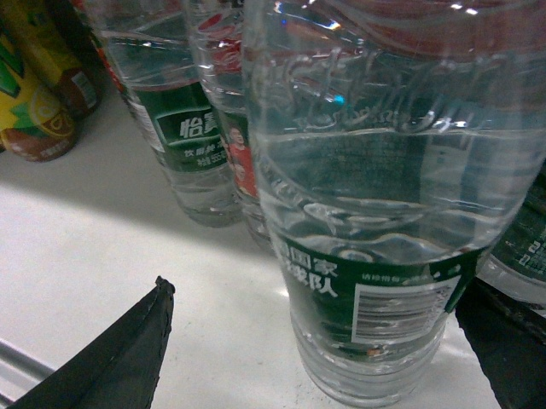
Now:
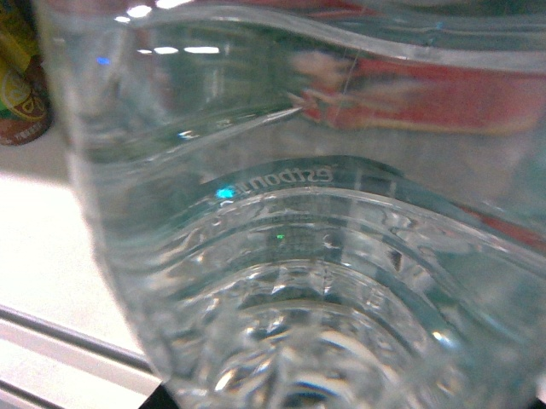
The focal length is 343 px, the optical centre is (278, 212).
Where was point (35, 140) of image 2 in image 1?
[60, 157]
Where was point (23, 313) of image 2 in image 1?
[35, 363]
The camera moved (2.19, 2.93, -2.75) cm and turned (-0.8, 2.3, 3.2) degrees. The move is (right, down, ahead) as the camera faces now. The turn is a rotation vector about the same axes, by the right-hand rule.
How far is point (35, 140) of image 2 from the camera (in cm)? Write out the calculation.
Same point in image 1: (60, 157)
Lens distortion: small
With the camera's turn undone = (60, 157) rotated by (0.8, -2.3, -3.2) degrees = (37, 164)
Disparity in y = 164 − 140 = 24 px
Pixels from centre = 164 − 212 = -48 px
Depth = (focal length × move down − pixels from centre × move ahead) ÷ disparity = (343 × 2.93 − (-48) × (-2.75)) ÷ 24 = (1004.99 − 132) ÷ 24 = 872.99 ÷ 24 = 36.4 cm
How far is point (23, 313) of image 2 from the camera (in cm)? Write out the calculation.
Same point in image 1: (35, 363)
Lens distortion: small
With the camera's turn undone = (35, 363) rotated by (0.8, -2.3, -3.2) degrees = (24, 376)
Disparity in y = 376 − 313 = 63 px
Pixels from centre = 376 − 212 = 164 px
Depth = (focal length × move down − pixels from centre × move ahead) ÷ disparity = (343 × 2.93 − 164 × (-2.75)) ÷ 63 = (1004.99 − (-451)) ÷ 63 = 1455.99 ÷ 63 = 23.1 cm
